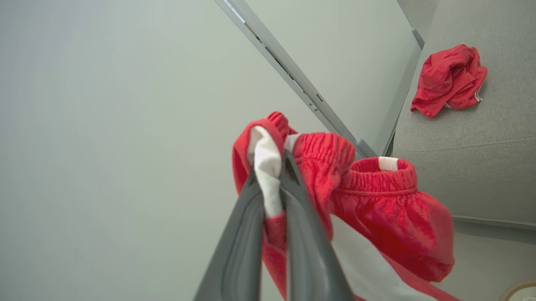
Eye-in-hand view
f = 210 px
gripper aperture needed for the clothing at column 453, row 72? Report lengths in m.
~0.112 m

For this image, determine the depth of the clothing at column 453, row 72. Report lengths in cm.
~41.0 cm

